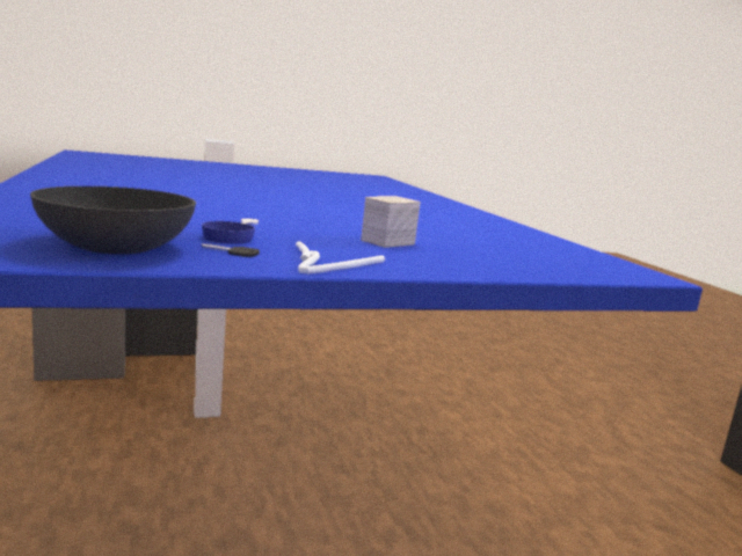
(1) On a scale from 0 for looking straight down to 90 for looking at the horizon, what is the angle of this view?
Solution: roughly 76°
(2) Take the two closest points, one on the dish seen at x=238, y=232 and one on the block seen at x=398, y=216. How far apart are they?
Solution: roughly 134mm
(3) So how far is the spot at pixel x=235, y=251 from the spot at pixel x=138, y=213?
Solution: roughly 108mm
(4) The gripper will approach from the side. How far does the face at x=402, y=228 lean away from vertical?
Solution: roughly 0°
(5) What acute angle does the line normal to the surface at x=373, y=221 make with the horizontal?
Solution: roughly 0°
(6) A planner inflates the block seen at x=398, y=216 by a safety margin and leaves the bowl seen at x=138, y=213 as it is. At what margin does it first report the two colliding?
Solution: roughly 211mm
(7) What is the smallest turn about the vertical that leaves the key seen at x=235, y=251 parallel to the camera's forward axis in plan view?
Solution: roughly 81°
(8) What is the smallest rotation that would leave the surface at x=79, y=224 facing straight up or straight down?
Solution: roughly 66°
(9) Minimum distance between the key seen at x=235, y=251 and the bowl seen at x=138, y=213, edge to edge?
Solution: roughly 25mm
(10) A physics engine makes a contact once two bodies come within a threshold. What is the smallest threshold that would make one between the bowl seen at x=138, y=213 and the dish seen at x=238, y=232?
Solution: roughly 32mm
